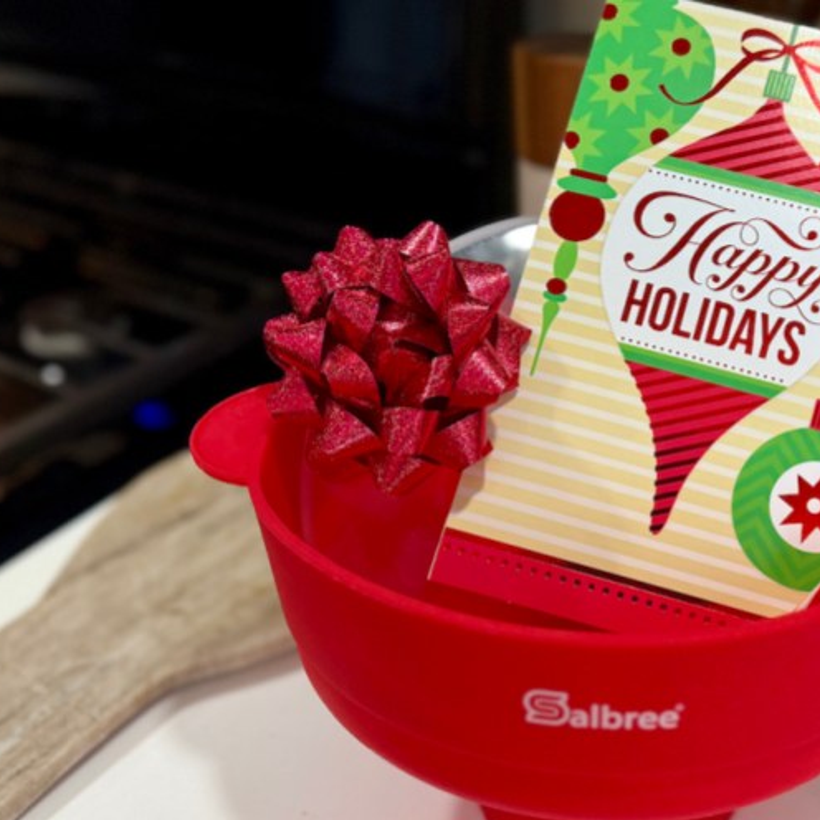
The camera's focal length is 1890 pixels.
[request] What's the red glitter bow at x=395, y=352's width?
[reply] 8.5 cm.
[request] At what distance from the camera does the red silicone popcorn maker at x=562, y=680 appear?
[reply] 55.6 cm.
